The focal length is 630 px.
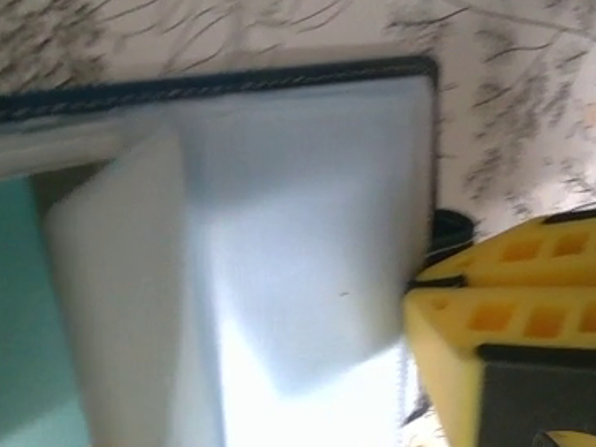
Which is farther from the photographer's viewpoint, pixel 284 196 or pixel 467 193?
pixel 467 193

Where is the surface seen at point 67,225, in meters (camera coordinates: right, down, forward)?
(-0.036, 0.000, 0.103)

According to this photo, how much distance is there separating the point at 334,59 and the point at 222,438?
8.7cm

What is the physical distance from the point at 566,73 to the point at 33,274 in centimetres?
17.1

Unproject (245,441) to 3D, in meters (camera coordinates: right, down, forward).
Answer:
(-0.012, 0.049, 0.142)

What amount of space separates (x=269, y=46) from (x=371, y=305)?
0.209 feet

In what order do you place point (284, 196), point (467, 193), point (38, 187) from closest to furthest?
point (38, 187), point (284, 196), point (467, 193)

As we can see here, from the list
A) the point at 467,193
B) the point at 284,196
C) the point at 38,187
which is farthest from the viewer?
the point at 467,193

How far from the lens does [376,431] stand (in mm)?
171

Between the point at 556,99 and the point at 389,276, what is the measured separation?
0.311ft

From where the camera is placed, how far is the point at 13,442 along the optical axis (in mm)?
107

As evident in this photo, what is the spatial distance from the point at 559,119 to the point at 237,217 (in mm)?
130

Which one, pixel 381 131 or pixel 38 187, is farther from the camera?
pixel 381 131

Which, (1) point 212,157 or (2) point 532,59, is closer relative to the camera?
(1) point 212,157

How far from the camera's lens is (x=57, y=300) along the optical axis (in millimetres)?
109

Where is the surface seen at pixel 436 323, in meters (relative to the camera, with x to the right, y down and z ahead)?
(0.030, 0.022, 0.136)

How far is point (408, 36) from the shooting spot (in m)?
0.154

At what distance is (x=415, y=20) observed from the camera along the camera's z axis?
0.154 m

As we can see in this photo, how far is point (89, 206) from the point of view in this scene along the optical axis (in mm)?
103

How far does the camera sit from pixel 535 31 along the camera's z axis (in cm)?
18.5

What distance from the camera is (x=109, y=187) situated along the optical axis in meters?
0.106

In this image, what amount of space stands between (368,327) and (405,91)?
0.187 ft

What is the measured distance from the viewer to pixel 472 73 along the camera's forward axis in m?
0.171
